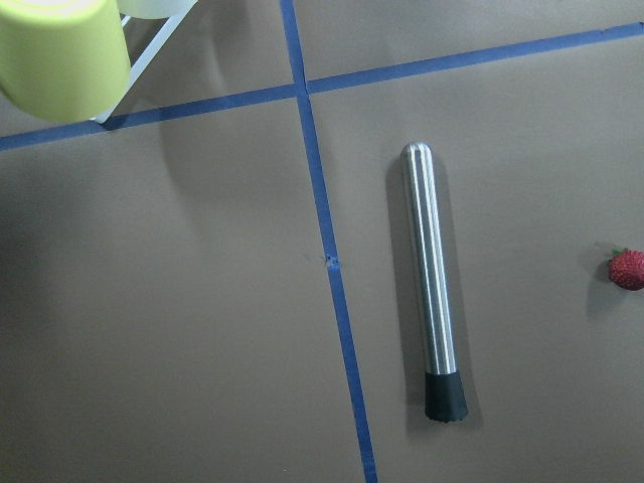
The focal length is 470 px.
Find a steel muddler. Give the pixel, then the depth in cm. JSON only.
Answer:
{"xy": [433, 292], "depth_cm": 35.0}

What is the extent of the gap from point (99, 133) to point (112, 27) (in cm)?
14.0

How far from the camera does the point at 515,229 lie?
1.195 ft

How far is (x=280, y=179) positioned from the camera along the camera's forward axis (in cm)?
36.0

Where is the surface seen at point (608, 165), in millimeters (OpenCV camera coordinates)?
(221, -61, 361)

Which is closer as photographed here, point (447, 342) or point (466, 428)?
point (447, 342)

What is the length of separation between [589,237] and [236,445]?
322 millimetres

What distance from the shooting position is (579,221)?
364mm

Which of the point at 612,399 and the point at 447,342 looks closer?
the point at 447,342

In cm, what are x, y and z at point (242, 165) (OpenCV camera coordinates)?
(-6.2, -6.0, 35.9)

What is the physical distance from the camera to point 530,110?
0.358 m

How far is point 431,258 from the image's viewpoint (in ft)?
1.144

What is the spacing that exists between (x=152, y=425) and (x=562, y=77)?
0.419 meters

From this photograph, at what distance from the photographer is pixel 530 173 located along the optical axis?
1.186 ft

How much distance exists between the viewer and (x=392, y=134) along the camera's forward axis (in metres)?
0.359

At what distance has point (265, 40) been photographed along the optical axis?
353 mm

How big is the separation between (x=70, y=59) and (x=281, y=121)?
15.8 cm
